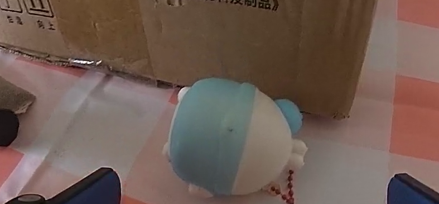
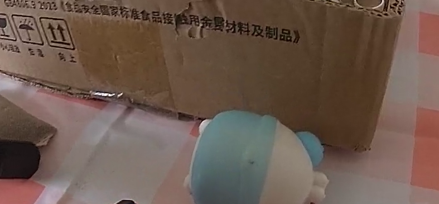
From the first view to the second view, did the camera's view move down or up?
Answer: up
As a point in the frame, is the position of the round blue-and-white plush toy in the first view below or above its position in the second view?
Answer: above
